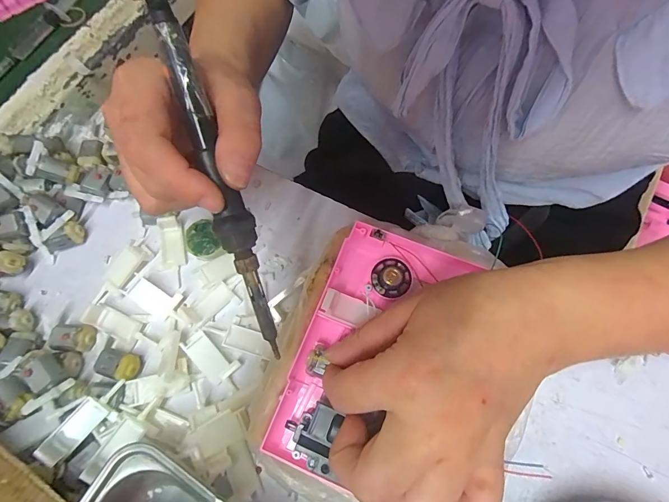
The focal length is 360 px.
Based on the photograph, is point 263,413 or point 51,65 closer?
point 263,413

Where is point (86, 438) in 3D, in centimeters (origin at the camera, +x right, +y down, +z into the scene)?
(-16.6, 12.5, 24.4)

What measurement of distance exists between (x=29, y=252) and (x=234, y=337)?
0.195 metres

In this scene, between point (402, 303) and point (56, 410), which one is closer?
point (402, 303)

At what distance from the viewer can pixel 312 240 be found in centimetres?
31.3

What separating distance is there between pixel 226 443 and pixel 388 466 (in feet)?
0.439

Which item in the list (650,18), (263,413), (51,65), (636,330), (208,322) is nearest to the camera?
(650,18)

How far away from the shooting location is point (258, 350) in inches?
10.96

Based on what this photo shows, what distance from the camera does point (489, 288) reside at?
0.181m

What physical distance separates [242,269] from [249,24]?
203mm

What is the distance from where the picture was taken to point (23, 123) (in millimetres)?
338

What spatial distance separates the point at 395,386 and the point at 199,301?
7.46 inches

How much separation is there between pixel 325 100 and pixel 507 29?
0.605m

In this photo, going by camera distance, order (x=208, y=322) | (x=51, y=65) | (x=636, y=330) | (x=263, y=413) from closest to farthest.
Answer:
(x=636, y=330) < (x=263, y=413) < (x=208, y=322) < (x=51, y=65)

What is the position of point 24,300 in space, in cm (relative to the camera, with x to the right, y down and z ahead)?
(-25.0, 4.0, 29.4)

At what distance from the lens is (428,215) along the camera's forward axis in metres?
0.388

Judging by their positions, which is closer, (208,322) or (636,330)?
(636,330)

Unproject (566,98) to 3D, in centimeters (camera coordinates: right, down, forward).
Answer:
(13.2, -8.6, 20.7)

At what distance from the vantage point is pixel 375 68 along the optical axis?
10.68 inches

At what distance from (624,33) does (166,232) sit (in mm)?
323

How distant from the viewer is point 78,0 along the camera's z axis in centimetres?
41.0

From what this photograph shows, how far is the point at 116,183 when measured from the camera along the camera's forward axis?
32.0cm

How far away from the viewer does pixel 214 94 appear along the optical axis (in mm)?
191
